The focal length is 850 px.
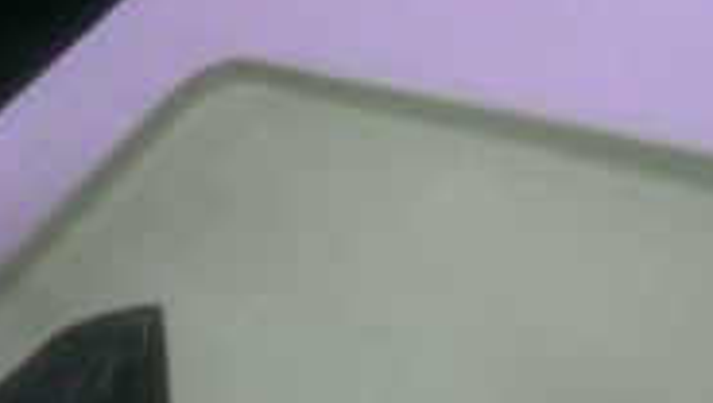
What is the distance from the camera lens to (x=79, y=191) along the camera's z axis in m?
0.42

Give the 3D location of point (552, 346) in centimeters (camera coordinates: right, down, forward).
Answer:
(5.7, 4.2, 23.9)

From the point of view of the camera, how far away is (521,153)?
300 millimetres

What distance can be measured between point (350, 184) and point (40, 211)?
7.69 inches

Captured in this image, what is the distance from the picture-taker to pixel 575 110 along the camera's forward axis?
0.31m

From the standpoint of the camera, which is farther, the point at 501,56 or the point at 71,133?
the point at 71,133

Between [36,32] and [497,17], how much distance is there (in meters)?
0.48

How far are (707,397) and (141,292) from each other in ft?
0.76

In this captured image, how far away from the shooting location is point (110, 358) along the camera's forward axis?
0.08m

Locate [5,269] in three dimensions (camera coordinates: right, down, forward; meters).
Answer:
(-0.164, 0.033, 0.403)

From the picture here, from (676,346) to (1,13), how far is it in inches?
25.00

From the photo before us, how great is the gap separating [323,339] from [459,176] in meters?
0.08

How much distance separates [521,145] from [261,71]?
0.530 ft

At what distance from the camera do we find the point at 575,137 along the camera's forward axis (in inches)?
11.11

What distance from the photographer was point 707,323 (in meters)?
0.22

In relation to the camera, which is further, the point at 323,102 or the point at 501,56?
the point at 323,102

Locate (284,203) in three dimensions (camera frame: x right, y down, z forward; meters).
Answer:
(-0.028, 0.002, 0.347)

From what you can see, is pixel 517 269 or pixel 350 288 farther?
pixel 350 288

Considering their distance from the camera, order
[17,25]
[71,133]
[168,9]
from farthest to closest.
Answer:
1. [17,25]
2. [168,9]
3. [71,133]

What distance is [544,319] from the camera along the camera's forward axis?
0.808 feet

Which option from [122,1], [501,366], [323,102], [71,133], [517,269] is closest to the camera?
[501,366]

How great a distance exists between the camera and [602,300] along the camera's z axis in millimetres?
241

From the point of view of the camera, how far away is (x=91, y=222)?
0.41 meters
